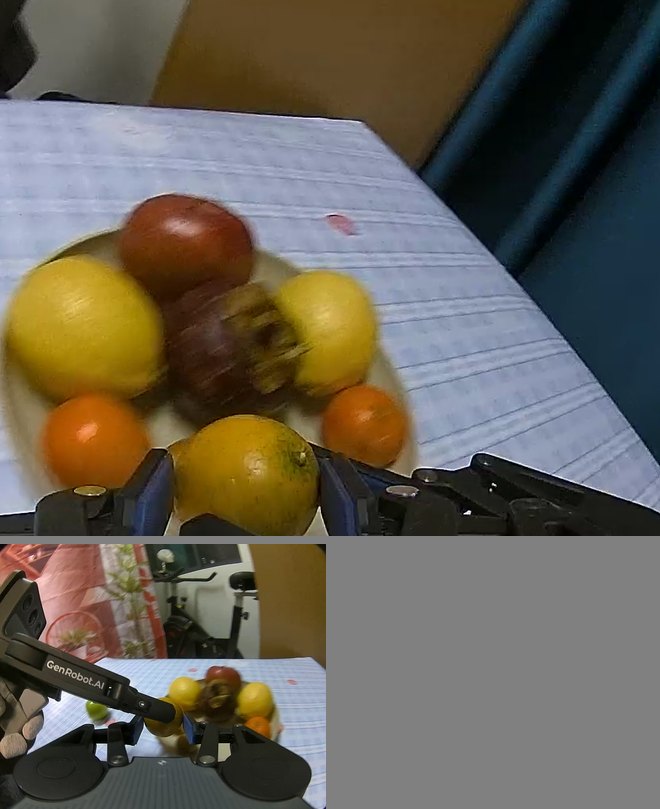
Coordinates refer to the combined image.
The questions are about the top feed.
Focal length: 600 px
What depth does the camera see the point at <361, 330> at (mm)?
around 268 mm
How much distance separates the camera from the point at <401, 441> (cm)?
around 25.5 cm
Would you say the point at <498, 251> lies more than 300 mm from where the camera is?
yes
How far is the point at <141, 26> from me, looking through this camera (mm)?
around 1113 mm
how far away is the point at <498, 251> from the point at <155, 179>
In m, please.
around 0.405 m
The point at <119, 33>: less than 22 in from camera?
no
